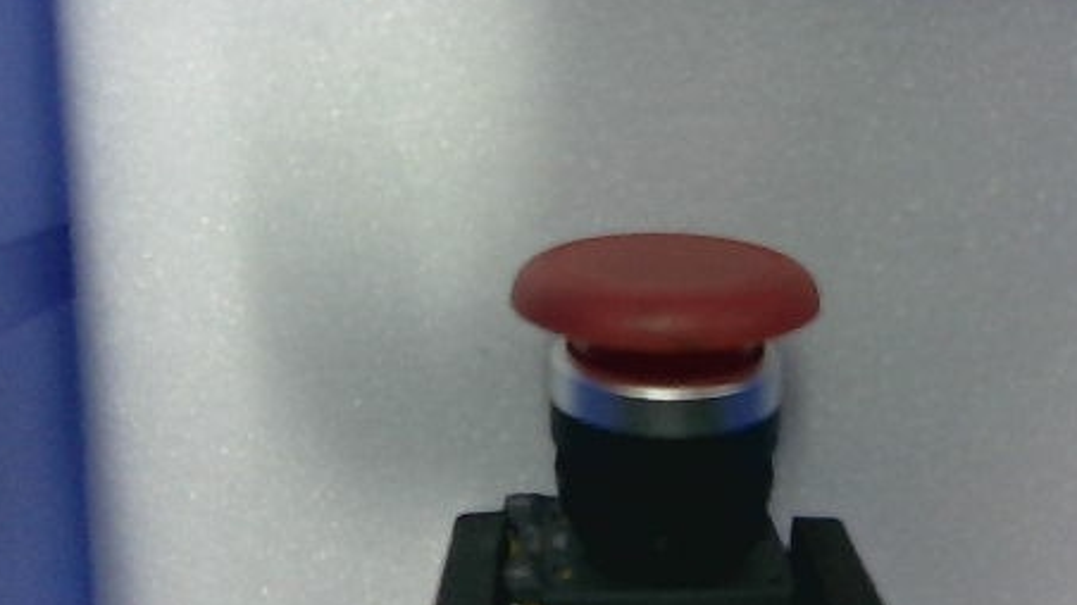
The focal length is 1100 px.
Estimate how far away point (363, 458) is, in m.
0.168
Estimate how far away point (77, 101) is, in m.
0.159
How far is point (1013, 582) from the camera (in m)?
0.169
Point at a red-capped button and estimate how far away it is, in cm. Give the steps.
Position in the image: (623, 291)
Edges: (513, 294), (818, 294)
Span in pixels = 818 − 513 = 305 px
Real span ≈ 3.9 cm
Depth = focal length × real span ÷ span in pixels = 1100 × 3.9 ÷ 305 = 14.1 cm
